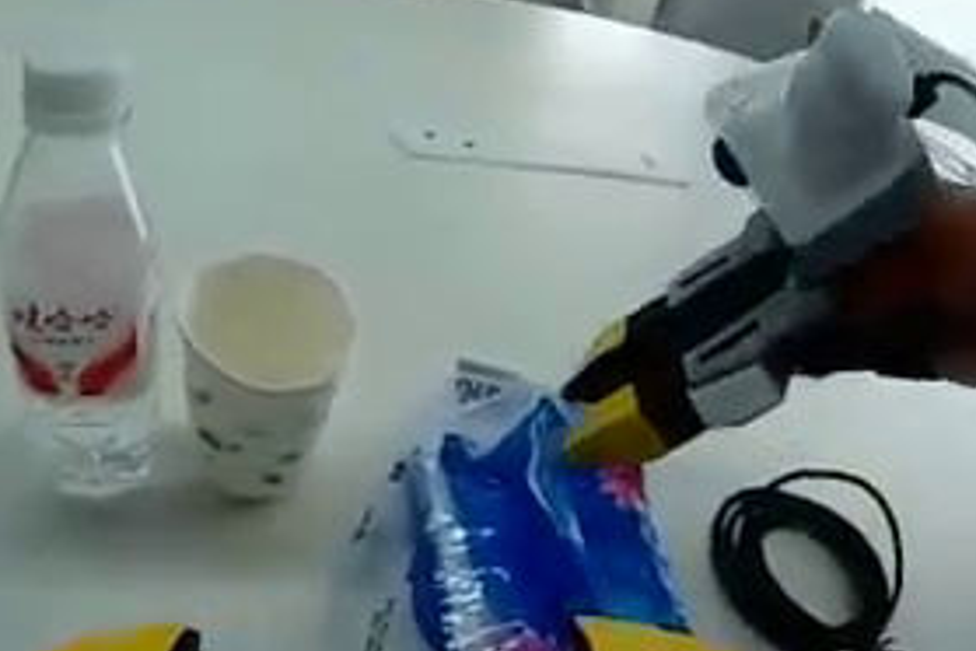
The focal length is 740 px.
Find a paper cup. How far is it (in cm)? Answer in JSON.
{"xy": [264, 316], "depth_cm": 28.6}
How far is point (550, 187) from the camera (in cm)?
58.9
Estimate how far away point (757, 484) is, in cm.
35.8
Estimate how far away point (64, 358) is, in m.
0.22
